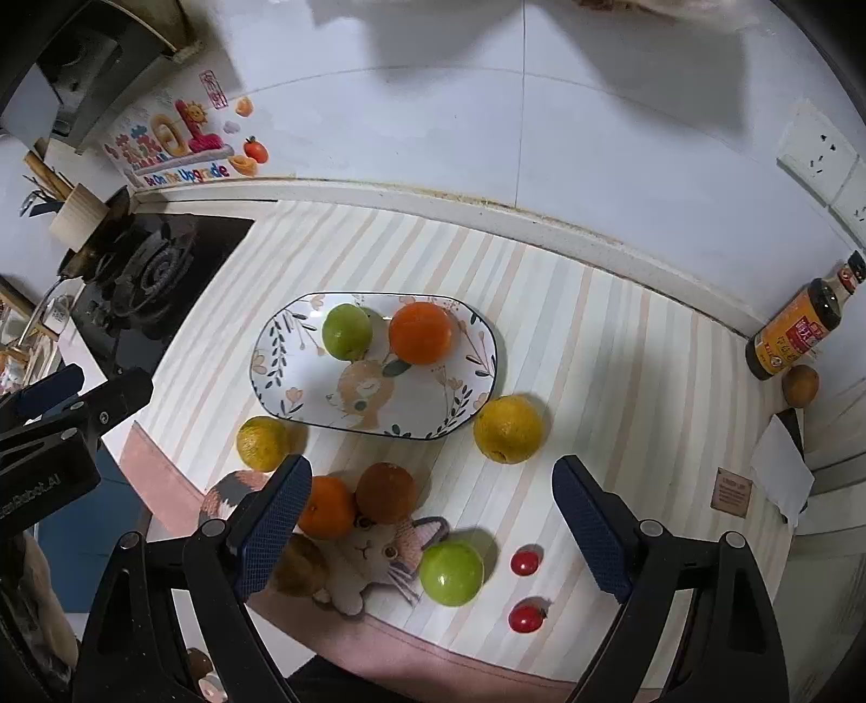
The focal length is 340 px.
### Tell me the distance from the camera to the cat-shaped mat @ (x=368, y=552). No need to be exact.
11 inches

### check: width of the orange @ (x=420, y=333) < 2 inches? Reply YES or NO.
NO

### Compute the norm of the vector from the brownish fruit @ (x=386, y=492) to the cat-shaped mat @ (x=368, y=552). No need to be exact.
3 inches

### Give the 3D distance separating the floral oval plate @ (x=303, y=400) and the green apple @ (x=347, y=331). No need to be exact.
4 inches

